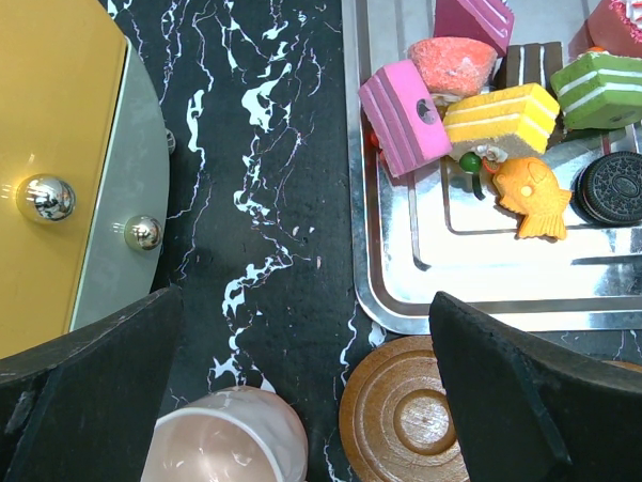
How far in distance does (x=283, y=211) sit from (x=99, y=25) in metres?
0.158

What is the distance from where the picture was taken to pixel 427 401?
0.267 metres

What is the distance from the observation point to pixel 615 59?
0.246 m

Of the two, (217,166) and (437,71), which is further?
(217,166)

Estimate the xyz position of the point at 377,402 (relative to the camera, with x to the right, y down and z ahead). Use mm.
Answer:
(36, 104, 268)

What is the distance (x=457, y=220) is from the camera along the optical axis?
28.9 centimetres

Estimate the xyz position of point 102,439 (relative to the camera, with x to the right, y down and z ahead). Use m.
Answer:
(-0.050, 0.045, 0.092)

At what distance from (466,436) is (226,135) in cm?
27.6

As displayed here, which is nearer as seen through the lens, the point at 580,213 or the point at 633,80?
the point at 633,80

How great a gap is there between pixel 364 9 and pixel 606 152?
7.88 inches

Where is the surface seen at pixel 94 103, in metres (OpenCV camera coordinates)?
(-0.118, -0.072, 0.214)

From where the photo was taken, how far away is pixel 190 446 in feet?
0.874

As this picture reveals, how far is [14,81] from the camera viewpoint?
0.170m

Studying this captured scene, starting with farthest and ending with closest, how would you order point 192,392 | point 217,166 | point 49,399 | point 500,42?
point 217,166 > point 192,392 > point 500,42 > point 49,399

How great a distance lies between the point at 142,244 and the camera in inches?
10.01

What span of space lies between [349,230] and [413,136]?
0.079 m

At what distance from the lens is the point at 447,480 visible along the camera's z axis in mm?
256

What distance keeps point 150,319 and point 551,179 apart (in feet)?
0.830

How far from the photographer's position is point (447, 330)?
5.14 inches

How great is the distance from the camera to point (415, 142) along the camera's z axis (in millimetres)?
260

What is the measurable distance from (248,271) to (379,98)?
150 millimetres

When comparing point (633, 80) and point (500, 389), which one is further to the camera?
point (633, 80)

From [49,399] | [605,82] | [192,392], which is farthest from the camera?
[192,392]
